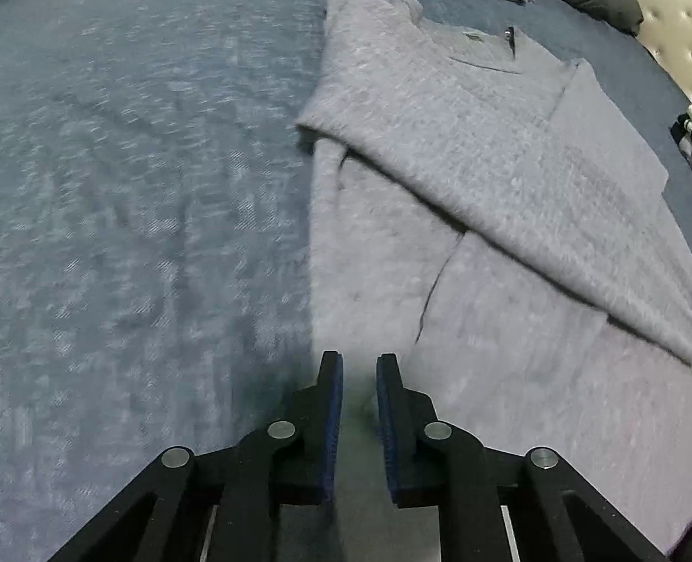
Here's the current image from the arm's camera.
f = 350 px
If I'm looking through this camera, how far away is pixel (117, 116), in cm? approx. 19.3 centimetres
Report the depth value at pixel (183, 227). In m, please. approx. 0.181 metres
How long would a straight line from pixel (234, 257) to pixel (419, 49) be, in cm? approx. 24.1 centimetres
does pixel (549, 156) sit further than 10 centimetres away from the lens yep
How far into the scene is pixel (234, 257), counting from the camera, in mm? approx. 183 millimetres
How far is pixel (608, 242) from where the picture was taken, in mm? approx. 239 millimetres
